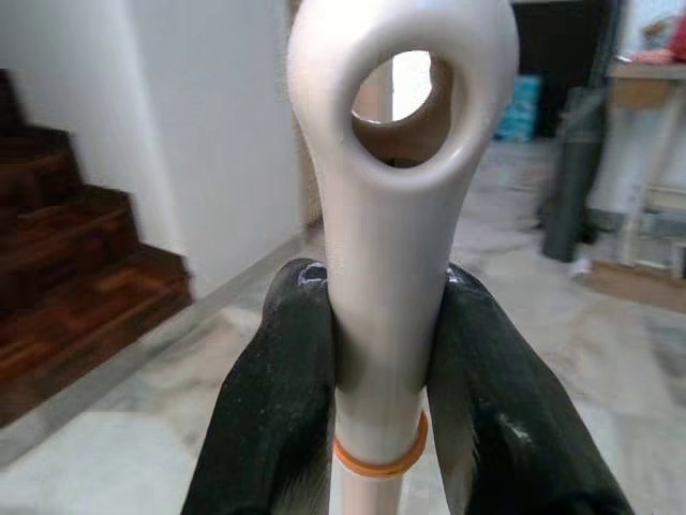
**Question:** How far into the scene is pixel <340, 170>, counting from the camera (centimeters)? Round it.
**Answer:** Around 6 cm

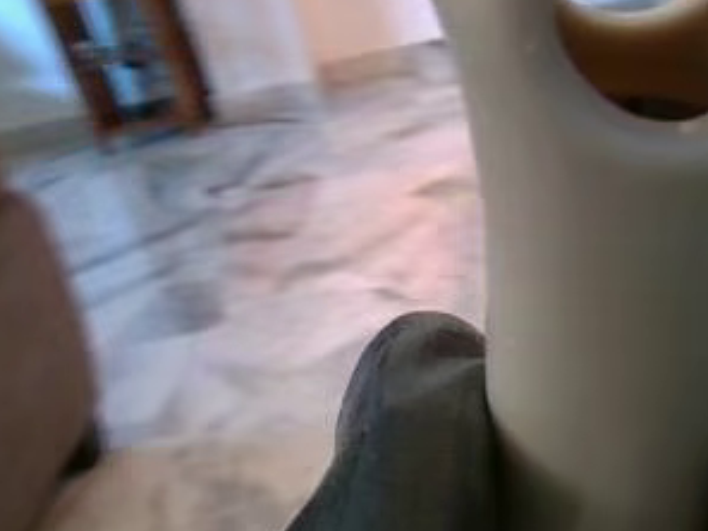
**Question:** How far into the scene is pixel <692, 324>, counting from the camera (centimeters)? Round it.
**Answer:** Around 6 cm

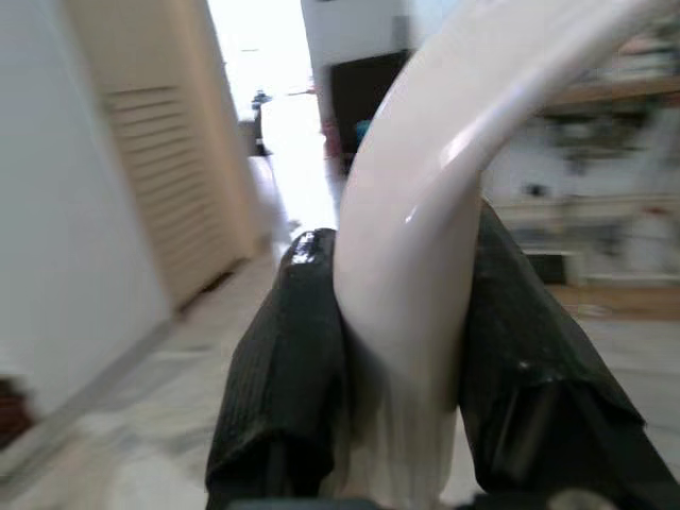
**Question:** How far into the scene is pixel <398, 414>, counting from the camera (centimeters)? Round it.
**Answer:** Around 7 cm

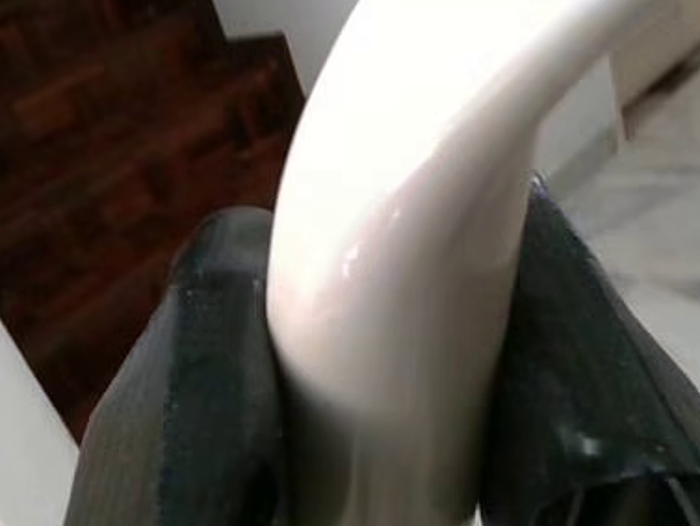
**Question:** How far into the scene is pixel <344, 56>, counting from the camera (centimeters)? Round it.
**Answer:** Around 6 cm

